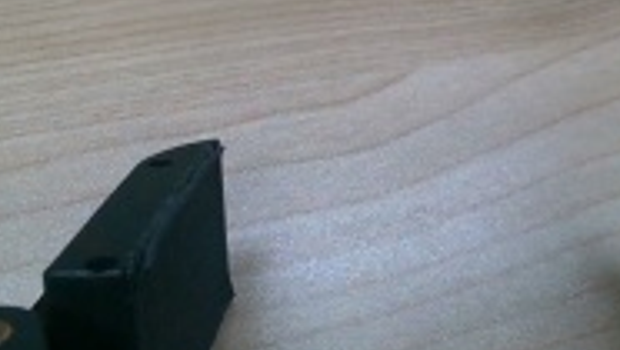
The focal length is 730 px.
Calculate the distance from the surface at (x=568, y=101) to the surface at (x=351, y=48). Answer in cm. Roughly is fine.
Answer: 4 centimeters
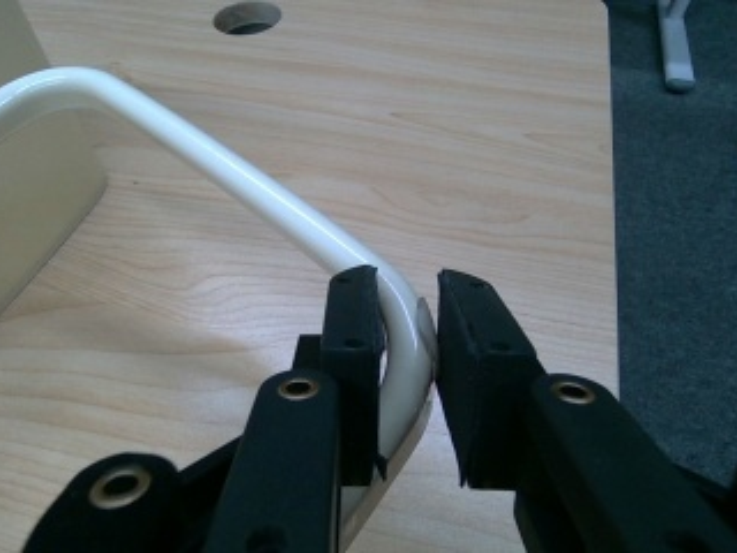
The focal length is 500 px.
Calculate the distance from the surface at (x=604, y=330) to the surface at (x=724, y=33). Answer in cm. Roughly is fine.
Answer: 181 centimeters
